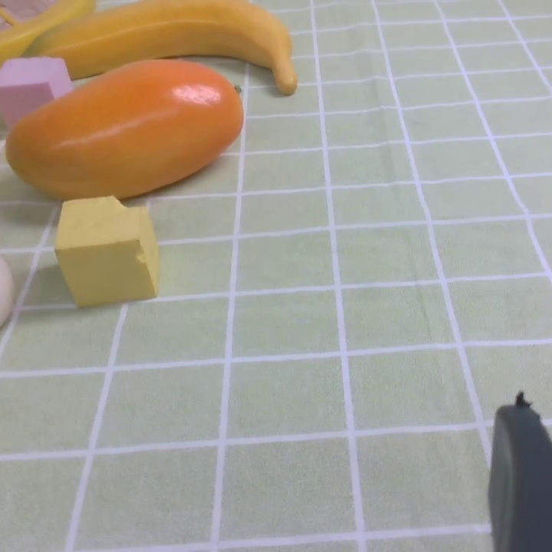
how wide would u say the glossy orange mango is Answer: 6.5 centimetres
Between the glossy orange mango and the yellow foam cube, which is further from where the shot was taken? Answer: The glossy orange mango
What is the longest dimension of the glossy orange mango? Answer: 12.0 centimetres
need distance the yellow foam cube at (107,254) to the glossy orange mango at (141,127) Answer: 8.5 centimetres
